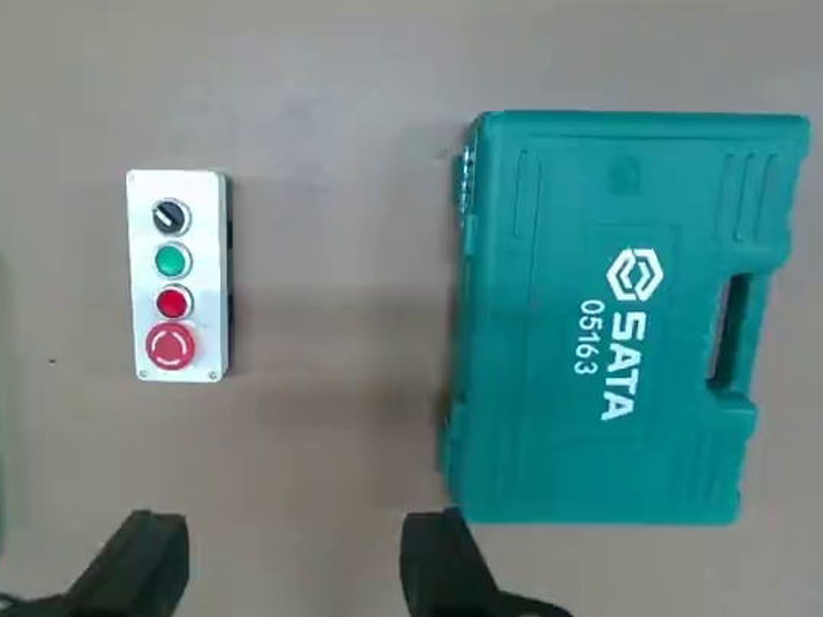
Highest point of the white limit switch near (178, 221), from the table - 8 centimeters
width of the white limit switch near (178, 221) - 8 centimeters
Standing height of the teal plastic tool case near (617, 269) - 7 centimeters
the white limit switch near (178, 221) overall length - 17 centimeters
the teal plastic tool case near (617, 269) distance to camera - 46 centimeters
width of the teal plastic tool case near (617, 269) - 26 centimeters
